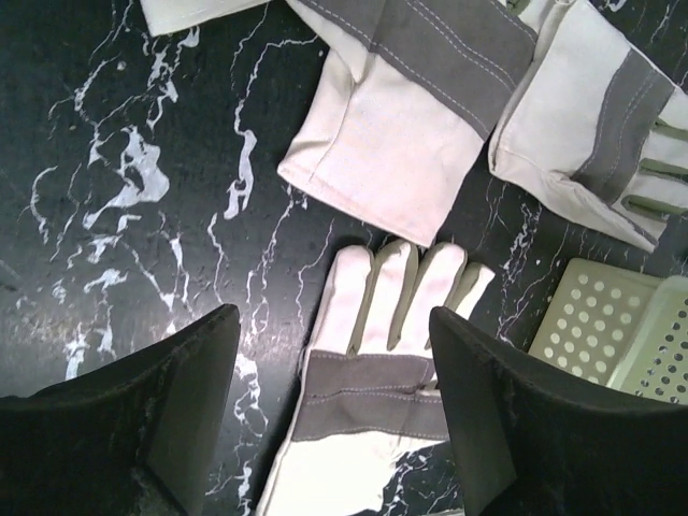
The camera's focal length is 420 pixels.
Measured point to point, the black marbled tabletop near (x=109, y=215) and the glove near (x=371, y=401) are 0.242 m apart.
Measured point to point, the surface at (x=466, y=345) and the storage basket near (x=602, y=328) are 0.302 m apart.
Measured point to point, the surface at (x=286, y=460) and the surface at (x=282, y=448) are 0.010 m apart.
Measured point to point, the surface at (x=406, y=393) and the surface at (x=52, y=165) are 0.297 m apart.
Measured point to point, the surface at (x=546, y=472) and the surface at (x=33, y=227) are 0.244 m apart.
